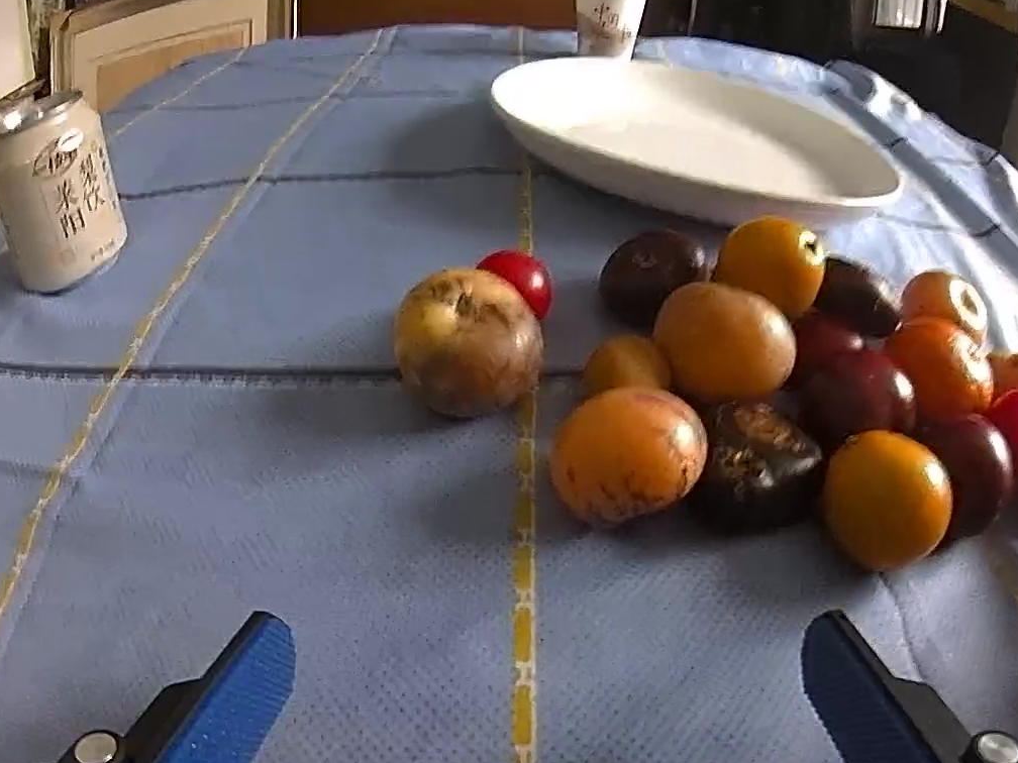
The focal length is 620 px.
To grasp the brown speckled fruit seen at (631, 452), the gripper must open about 0.041 m.
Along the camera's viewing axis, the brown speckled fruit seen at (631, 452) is 0.148 m out.
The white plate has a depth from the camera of 0.373 m.
